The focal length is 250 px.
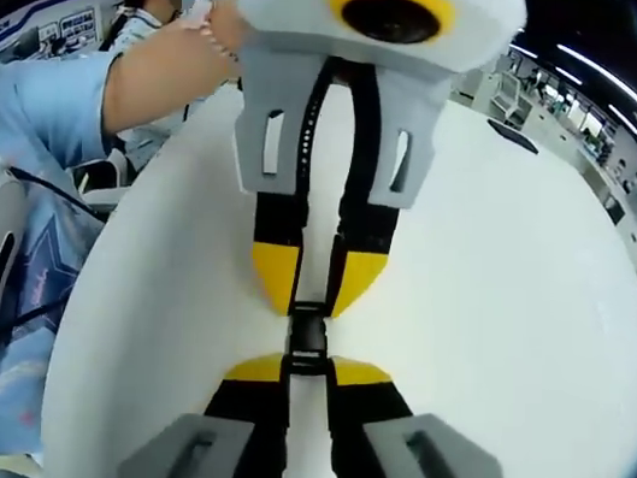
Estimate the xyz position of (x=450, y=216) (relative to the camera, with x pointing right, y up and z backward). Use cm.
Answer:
(12.0, 2.1, -20.9)

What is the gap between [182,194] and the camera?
0.610ft

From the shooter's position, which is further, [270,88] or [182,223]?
[182,223]

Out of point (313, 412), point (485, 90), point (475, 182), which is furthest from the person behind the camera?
point (485, 90)

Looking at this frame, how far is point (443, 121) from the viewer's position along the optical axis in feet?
1.20

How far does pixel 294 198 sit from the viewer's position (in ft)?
0.33

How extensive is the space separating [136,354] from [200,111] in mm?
303

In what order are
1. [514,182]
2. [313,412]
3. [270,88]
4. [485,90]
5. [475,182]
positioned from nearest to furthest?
[270,88] < [313,412] < [475,182] < [514,182] < [485,90]

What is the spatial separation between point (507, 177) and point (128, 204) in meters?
0.46

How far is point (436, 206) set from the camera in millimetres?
214

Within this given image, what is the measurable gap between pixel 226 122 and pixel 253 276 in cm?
21.1

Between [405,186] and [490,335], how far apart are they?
5.14 inches

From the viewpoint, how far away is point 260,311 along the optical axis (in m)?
0.14

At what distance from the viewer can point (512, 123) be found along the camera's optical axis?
2016mm

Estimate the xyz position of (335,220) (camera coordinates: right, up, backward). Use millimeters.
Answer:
(12, 13, -186)

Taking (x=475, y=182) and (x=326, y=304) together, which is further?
(x=475, y=182)

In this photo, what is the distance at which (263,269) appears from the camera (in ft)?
0.36

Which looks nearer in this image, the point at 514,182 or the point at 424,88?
the point at 424,88

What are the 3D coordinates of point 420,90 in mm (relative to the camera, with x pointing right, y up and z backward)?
(40, 58, -82)

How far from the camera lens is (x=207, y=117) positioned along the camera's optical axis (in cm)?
27.3

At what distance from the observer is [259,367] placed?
0.288 ft

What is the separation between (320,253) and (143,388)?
0.457 feet

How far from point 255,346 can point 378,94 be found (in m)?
0.13
